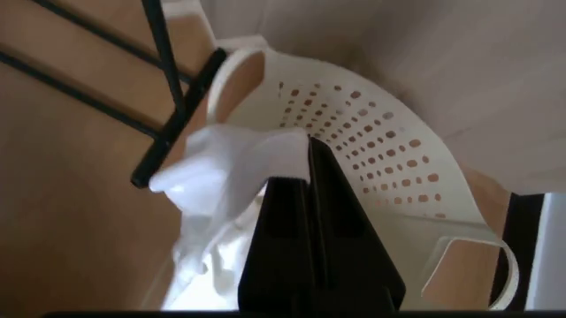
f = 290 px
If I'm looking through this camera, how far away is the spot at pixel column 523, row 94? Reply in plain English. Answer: The spot at pixel column 523, row 94 has a depth from the camera of 21.1 inches.
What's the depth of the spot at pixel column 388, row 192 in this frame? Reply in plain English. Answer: The distance between the camera and the spot at pixel column 388, row 192 comes out to 22.9 inches.
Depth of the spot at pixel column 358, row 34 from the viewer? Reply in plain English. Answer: The spot at pixel column 358, row 34 lies at roughly 23.5 inches from the camera.
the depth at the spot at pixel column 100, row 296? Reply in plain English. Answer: By my estimate, the spot at pixel column 100, row 296 is 21.7 inches from the camera.
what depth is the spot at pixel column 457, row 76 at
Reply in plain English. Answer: The range from the camera to the spot at pixel column 457, row 76 is 22.5 inches.
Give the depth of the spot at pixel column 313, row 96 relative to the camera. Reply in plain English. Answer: From where the picture was taken, the spot at pixel column 313, row 96 is about 20.4 inches away.
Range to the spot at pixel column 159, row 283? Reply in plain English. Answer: From the viewpoint of this photo, the spot at pixel column 159, row 283 is 22.9 inches away.
